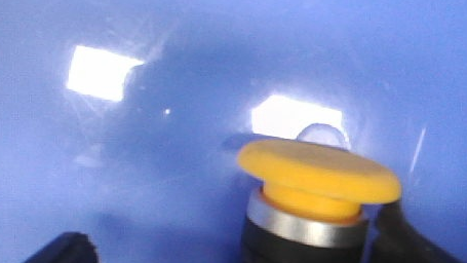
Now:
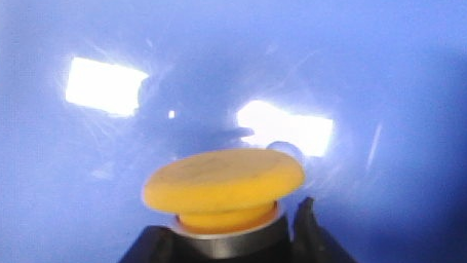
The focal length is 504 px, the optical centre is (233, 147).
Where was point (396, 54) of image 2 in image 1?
[466, 16]
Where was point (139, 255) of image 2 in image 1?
on the gripper
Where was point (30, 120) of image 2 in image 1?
out of view
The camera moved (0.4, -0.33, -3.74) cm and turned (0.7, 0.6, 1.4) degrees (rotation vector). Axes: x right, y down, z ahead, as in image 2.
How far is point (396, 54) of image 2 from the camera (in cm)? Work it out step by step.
Same point in image 1: (466, 16)
Lens distortion: small
Corrected for the turn = (466, 16) rotated by (-0.7, -0.6, -1.4) degrees = (456, 18)
Shift in x = 456 - 396 = 60 px
Pixels from centre = 456 - 233 = 223 px
Depth = (focal length × move right - pixels from centre × move ahead) / shift = (504 × 0.4 - 223 × (-3.74)) / 60 = (201.6 - (-834.02)) / 60 = 1035.62 / 60 = 17.3 cm
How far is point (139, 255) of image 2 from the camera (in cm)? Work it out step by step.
Same point in image 1: it moves with the camera, so can't triangulate
Depth ≈ 9.8 cm
